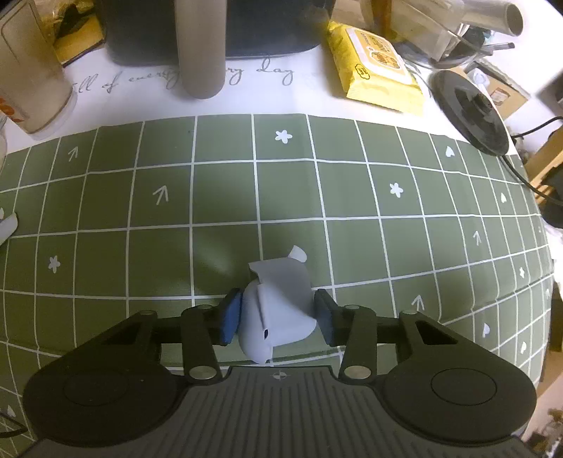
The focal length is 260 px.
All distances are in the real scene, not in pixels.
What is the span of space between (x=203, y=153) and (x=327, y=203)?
10.4 centimetres

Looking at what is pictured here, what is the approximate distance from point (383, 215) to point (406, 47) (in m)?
0.258

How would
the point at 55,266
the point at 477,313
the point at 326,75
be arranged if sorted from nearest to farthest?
the point at 55,266, the point at 477,313, the point at 326,75

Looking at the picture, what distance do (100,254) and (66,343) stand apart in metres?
0.078

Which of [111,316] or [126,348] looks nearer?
[126,348]

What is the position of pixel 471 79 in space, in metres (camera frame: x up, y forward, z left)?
(0.287, 0.317, -0.354)

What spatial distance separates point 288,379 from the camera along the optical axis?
59mm

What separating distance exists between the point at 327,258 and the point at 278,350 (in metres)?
0.074

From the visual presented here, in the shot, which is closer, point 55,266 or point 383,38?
point 55,266

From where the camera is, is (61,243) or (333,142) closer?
(61,243)

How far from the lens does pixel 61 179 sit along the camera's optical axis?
6.61 inches

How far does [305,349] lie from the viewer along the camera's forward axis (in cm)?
16.7

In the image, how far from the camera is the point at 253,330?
134 mm

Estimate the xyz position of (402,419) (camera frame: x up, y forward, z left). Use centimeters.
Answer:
(-4.1, 4.3, -2.7)

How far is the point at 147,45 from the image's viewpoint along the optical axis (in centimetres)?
17.7

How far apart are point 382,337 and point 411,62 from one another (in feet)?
1.217

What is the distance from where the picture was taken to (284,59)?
23.6 centimetres

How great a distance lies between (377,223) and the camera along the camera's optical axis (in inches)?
7.88

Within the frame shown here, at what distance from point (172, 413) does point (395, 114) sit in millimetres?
299

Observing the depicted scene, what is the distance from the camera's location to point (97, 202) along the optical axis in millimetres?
169

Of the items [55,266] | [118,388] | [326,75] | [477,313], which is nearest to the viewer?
[118,388]

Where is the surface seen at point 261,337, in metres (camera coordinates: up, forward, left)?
(-0.054, 0.132, 0.009)

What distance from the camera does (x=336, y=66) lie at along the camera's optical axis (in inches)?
9.06
